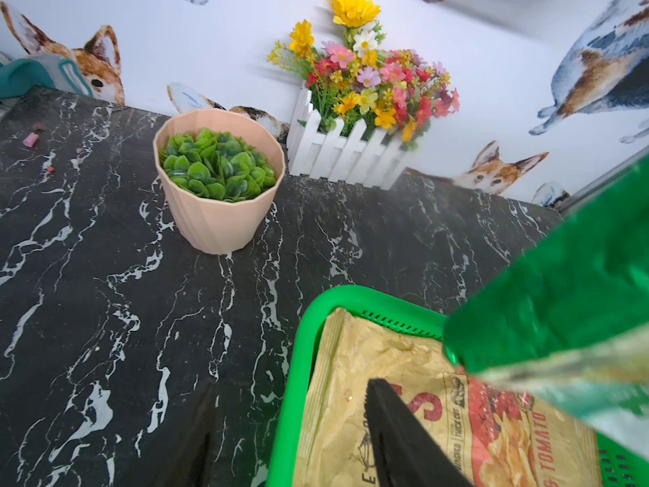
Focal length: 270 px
Operator: Let me know the depth of the point at (238, 283). (in cm) Format: JSON
Robot: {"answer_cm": 34.4}
Operator: how about the point at (412, 199), is it farther than 140 cm from the camera
Format: JSON
Robot: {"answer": false}
Operator: how far is the point at (561, 101) from the point at (44, 100) in real life
(in cm) Format: JSON
Robot: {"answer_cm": 86.2}
Operator: Could you check if the point at (129, 236) is closer to the camera than 80 cm? Format: JSON
Robot: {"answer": true}
Operator: Relative to the point at (39, 433), how far back does the point at (44, 100) sit, in cm? Format: JSON
Robot: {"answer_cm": 16.5}
Operator: How far from the camera would you say the point at (561, 101) is, in cm? Format: JSON
Robot: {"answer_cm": 52.7}
